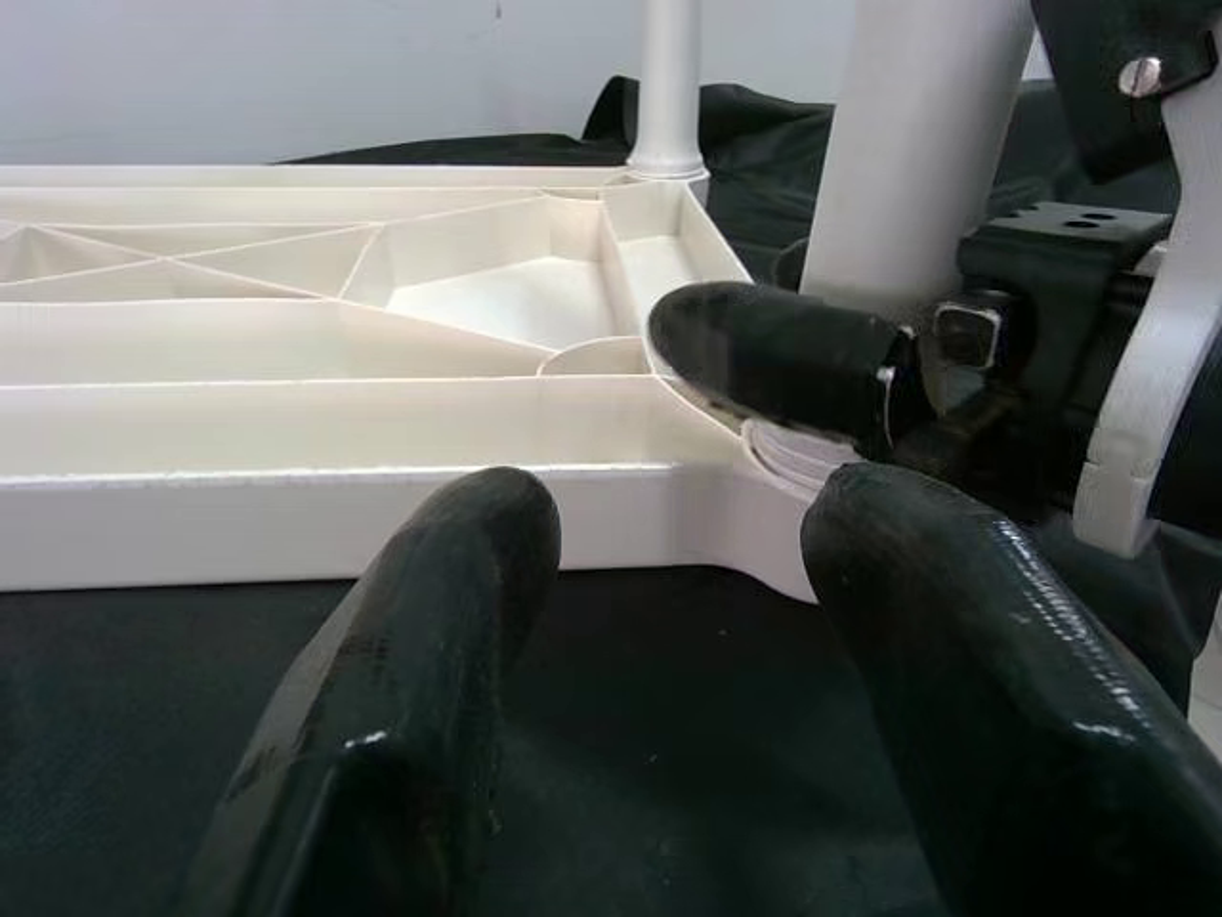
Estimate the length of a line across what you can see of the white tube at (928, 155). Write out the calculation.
Real size ≈ 3.0 cm
Edges: (830, 135), (995, 169)
Size in pixels = sqrt((995 - 830)^2 + (169 - 135)^2) = 168 px
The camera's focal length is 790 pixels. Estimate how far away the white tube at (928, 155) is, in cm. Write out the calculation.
Distance from the camera = focal length * real size / size in pixels = 790 * 3.0 / 168 = 14.1 cm
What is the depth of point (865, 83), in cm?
14.0
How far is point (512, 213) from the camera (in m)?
0.332
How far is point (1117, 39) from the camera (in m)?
0.106
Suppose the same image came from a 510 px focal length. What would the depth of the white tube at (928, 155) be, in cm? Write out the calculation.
Distance from the camera = focal length * real size / size in pixels = 510 * 3.0 / 168 = 9.1 cm
